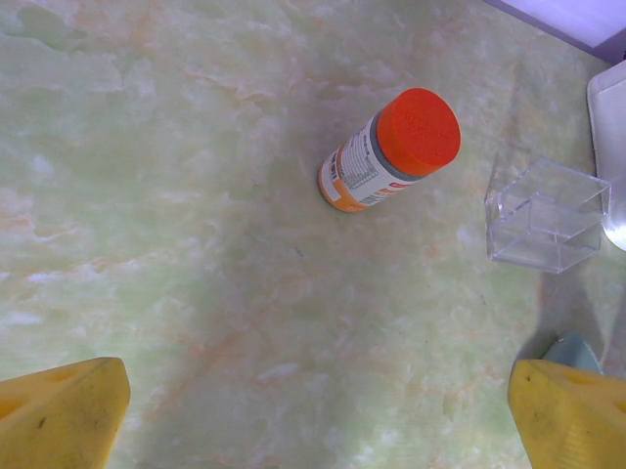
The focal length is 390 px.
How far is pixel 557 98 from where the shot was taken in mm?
490

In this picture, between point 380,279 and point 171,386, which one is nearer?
point 171,386

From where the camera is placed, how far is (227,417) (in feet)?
0.821

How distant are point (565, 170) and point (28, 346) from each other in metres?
0.536

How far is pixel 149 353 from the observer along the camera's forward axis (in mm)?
240

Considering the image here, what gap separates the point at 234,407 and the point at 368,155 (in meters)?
0.188

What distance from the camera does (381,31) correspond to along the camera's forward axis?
1.279 ft

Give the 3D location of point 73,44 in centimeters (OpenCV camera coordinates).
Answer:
(-16.6, -13.2, 26.4)

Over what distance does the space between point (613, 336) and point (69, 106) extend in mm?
568

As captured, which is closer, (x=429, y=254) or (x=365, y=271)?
(x=365, y=271)

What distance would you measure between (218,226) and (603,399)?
9.54 inches

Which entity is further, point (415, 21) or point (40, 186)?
point (415, 21)

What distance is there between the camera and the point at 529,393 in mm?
86

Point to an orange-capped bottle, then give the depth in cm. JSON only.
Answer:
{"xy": [391, 151], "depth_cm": 23.2}

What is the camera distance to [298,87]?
13.09 inches

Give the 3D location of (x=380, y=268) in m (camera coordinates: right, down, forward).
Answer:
(0.057, 0.029, 0.324)

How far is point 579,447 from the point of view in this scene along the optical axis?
0.071 m

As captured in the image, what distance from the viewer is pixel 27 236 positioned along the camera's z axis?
228 mm
